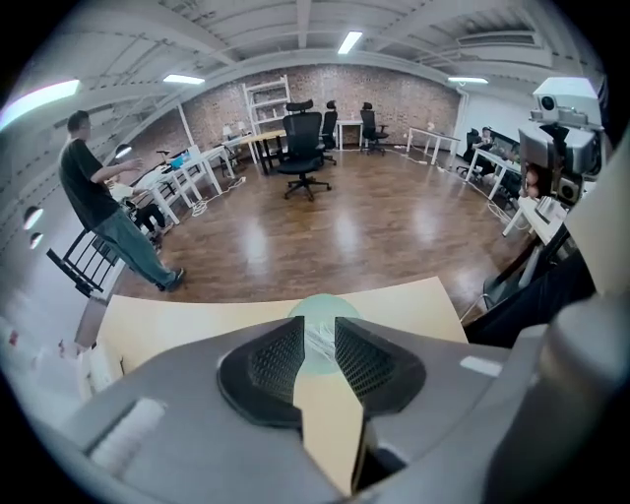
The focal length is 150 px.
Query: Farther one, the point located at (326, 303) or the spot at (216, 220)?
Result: the spot at (216, 220)
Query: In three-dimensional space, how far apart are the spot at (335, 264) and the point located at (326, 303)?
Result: roughly 1.04 m
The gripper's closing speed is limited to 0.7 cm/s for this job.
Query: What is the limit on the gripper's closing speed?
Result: The gripper's closing speed is limited to 0.7 cm/s.
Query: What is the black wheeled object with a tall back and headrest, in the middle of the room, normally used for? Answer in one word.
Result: Sitting
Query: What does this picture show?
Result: A wide-angle view past a gripper's jaws shows a pale green round object on a table, with a large office-like room and a few people beyond.
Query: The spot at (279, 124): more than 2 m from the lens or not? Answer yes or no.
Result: yes
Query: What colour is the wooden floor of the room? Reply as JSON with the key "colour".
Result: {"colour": "brown"}
